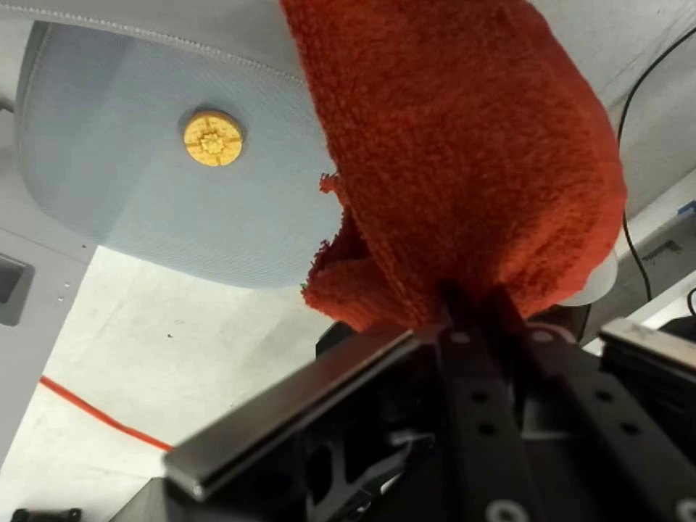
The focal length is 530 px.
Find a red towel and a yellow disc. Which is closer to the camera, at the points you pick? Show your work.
Red towel: pixel (478, 183), depth ≈ 16.6 cm
Yellow disc: pixel (213, 140), depth ≈ 68.2 cm
Depths: 16.6 < 68.2
Answer: red towel
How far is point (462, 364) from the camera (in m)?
0.12
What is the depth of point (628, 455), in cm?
8.7
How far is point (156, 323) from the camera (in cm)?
156.0
